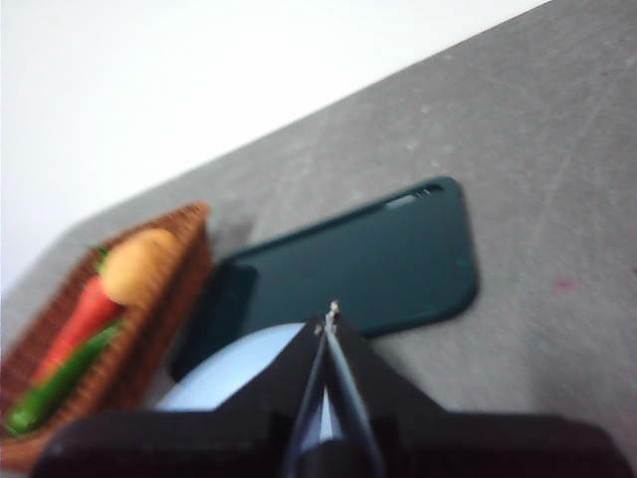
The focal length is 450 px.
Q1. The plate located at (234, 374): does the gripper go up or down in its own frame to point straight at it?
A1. down

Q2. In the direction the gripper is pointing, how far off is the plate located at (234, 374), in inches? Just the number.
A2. 6.0

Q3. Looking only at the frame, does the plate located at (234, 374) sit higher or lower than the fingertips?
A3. lower

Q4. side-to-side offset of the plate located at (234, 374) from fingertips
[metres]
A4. left 0.066

